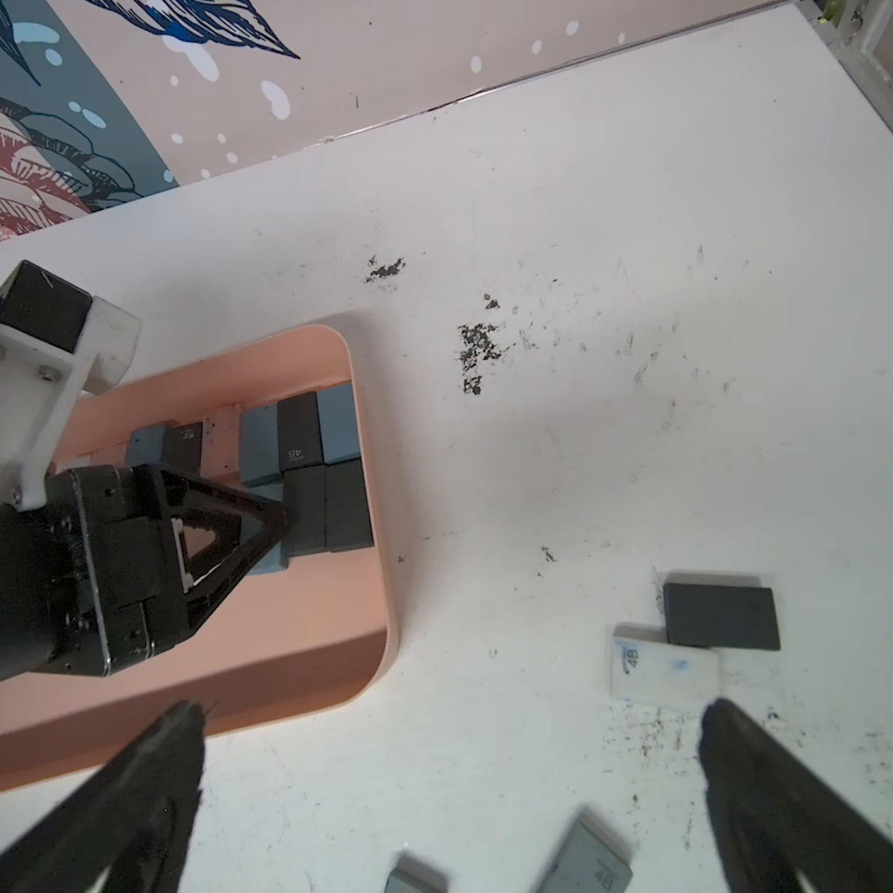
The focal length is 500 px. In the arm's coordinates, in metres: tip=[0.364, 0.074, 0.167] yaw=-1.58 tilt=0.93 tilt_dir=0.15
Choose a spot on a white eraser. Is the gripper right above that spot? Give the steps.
White eraser: pixel (661, 674)
Spot straight below the gripper: (521, 714)
Offset right in the picture ≈ 0.062 m
Offset up in the picture ≈ 0.016 m
Picture right, in the arm's axes = (cos(yaw), sin(yaw)) = (cos(-1.58), sin(-1.58)) = (-0.009, -1.000)
Picture up, in the arm's axes = (-sin(yaw), cos(yaw)) = (1.000, -0.009)
Move = offset right * picture right + offset up * picture up = 0.062 * (-0.009, -1.000) + 0.016 * (1.000, -0.009) = (0.015, -0.062) m
Target = tip + move = (0.364, 0.074) + (0.015, -0.062) = (0.379, 0.012) m
Length of the move = sqrt(0.015^2 + (-0.062)^2) = 0.064 m
Lined up (within 0.02 m)? 0.064 >= 0.02, so no
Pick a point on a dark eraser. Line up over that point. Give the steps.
Dark eraser: pixel (711, 615)
Spot straight below the gripper: (521, 714)
Offset right in the picture ≈ 0.088 m
Offset up in the picture ≈ 0.039 m
Picture right, in the arm's axes = (cos(yaw), sin(yaw)) = (cos(-1.58), sin(-1.58)) = (-0.009, -1.000)
Picture up, in the arm's axes = (-sin(yaw), cos(yaw)) = (1.000, -0.009)
Move = offset right * picture right + offset up * picture up = 0.088 * (-0.009, -1.000) + 0.039 * (1.000, -0.009) = (0.038, -0.088) m
Target = tip + move = (0.364, 0.074) + (0.038, -0.088) = (0.402, -0.014) m
Length of the move = sqrt(0.038^2 + (-0.088)^2) = 0.096 m
Lined up before the move (within 0.02 m)? 0.096 >= 0.02, so no
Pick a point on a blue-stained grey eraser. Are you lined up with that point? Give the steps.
Blue-stained grey eraser: pixel (334, 401)
Spot straight below the gripper: (521, 714)
Offset right in the picture ≈ -0.101 m
Offset up in the picture ≈ 0.154 m
Picture right, in the arm's axes = (cos(yaw), sin(yaw)) = (cos(-1.58), sin(-1.58)) = (-0.009, -1.000)
Picture up, in the arm's axes = (-sin(yaw), cos(yaw)) = (1.000, -0.009)
Move = offset right * picture right + offset up * picture up = -0.101 * (-0.009, -1.000) + 0.154 * (1.000, -0.009) = (0.155, 0.100) m
Target = tip + move = (0.364, 0.074) + (0.155, 0.100) = (0.519, 0.174) m
Length of the move = sqrt(0.155^2 + 0.100^2) = 0.184 m
Lined up (within 0.02 m)? 0.184 >= 0.02, so no
